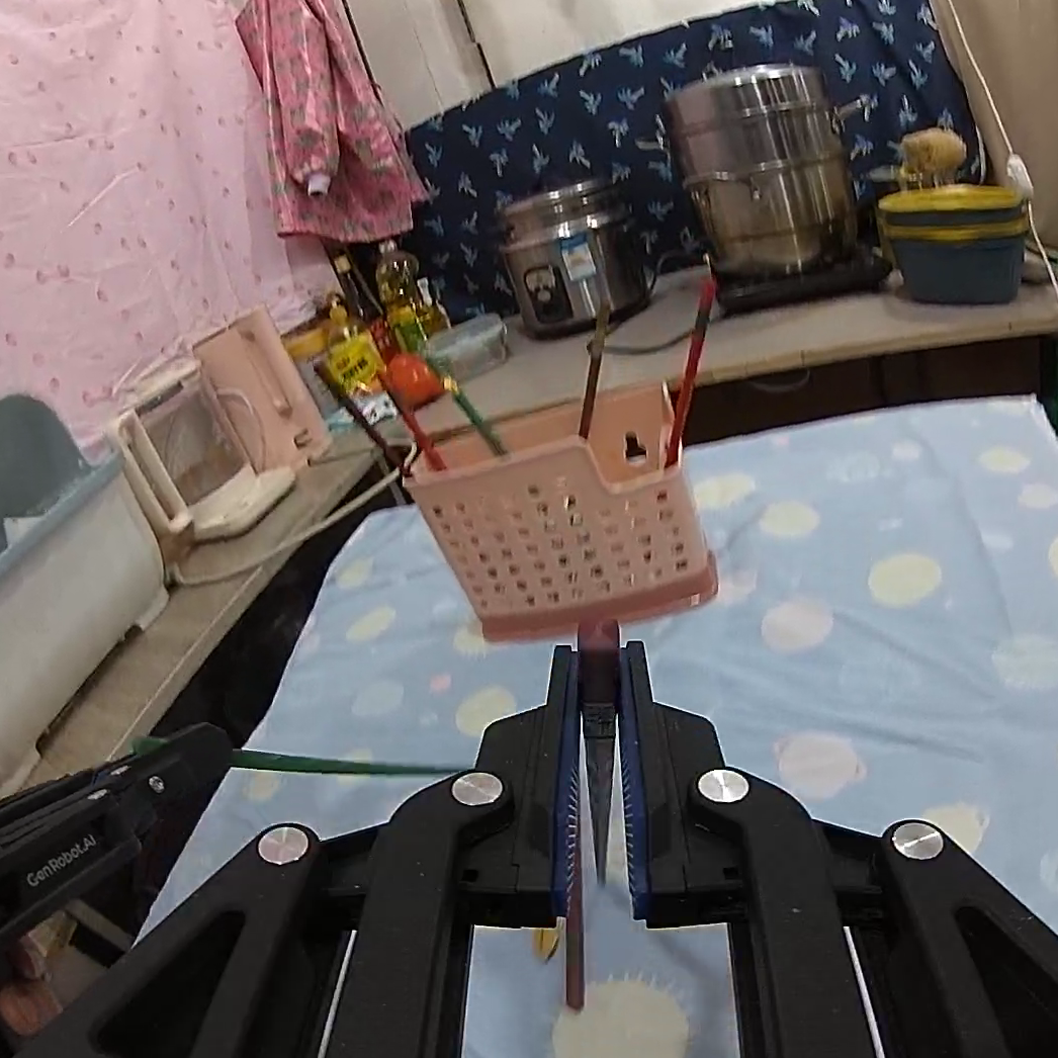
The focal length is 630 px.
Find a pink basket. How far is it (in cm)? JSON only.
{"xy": [559, 532], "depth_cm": 41.6}
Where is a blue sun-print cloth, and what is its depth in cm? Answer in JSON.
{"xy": [937, 628], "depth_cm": 34.0}
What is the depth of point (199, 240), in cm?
93.2
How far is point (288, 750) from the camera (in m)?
0.43
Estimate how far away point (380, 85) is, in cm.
118.9
